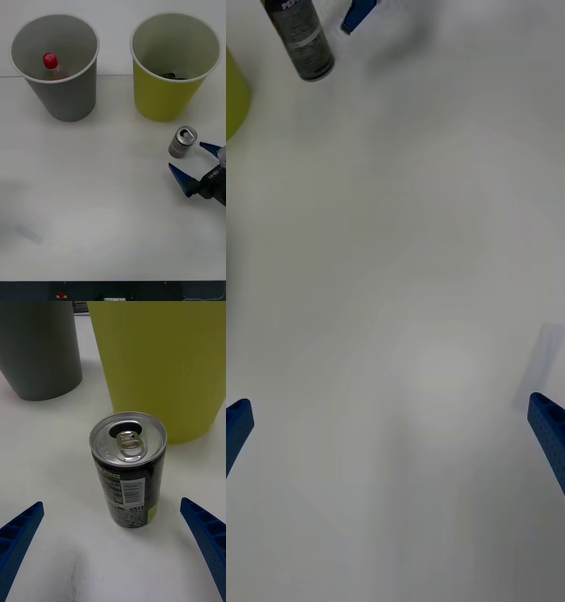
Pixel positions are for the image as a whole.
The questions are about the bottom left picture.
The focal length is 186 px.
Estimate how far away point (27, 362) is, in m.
0.315
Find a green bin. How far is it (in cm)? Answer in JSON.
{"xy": [165, 361], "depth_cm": 16.9}
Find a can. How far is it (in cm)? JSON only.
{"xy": [128, 468], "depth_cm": 11.0}
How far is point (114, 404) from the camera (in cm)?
26.2
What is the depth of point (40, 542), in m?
0.179
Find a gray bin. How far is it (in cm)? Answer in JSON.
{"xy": [40, 348], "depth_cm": 30.5}
